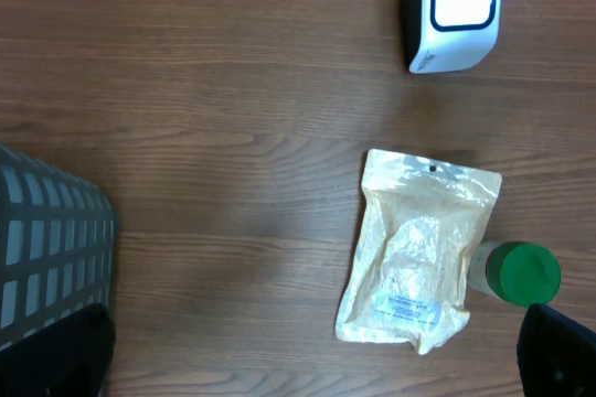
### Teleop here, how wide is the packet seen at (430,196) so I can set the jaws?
13.1 cm

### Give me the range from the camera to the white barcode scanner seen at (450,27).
38.4 cm

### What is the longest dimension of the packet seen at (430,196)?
21.7 cm

